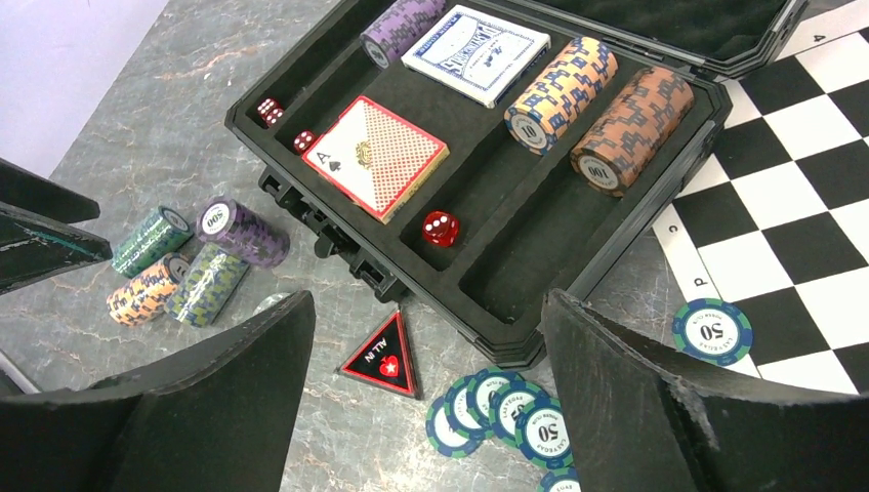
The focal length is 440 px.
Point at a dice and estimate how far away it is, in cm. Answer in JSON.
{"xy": [439, 224], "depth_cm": 27.9}
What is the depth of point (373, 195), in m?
0.288
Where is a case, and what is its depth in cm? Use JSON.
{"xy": [550, 231], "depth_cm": 27.4}
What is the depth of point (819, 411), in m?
0.044
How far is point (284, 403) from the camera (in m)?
0.118
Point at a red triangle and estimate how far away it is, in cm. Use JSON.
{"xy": [378, 364], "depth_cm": 31.6}
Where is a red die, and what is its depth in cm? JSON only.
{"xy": [276, 113], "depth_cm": 37.4}
